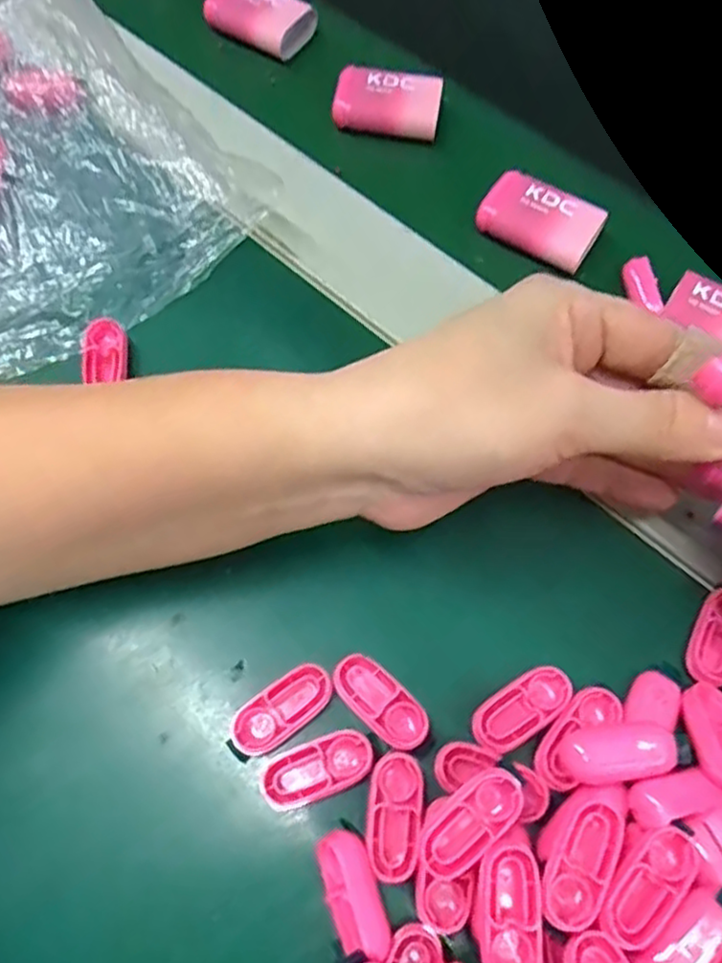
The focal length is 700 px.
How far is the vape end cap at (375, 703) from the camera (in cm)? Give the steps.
Opposite edges: (340, 661), (422, 744)
Physical span ~ 3.7 cm
Apparent span = sqrt((422 - 340)**2 + (744 - 661)**2) = 117 px
Depth = focal length * physical span / apparent span = 700 * 3.7 / 117 = 22.1 cm
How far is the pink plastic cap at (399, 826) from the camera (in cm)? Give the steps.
Opposite edges: (399, 751), (387, 884)
Physical span ~ 3.9 cm
Apparent span = sqrt((399 - 387)**2 + (884 - 751)**2) = 134 px
Depth = focal length * physical span / apparent span = 700 * 3.9 / 134 = 20.4 cm
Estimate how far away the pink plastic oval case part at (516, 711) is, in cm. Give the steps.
Opposite edges: (477, 743), (567, 676)
Physical span ~ 3.5 cm
Apparent span = sqrt((567 - 477)**2 + (743 - 676)**2) = 112 px
Depth = focal length * physical span / apparent span = 700 * 3.5 / 112 = 21.9 cm
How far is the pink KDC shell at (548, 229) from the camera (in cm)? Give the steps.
Opposite edges: (484, 196), (592, 246)
Physical span ~ 5.2 cm
Apparent span = sqrt((592 - 484)**2 + (246 - 196)**2) = 119 px
Depth = focal length * physical span / apparent span = 700 * 5.2 / 119 = 30.6 cm
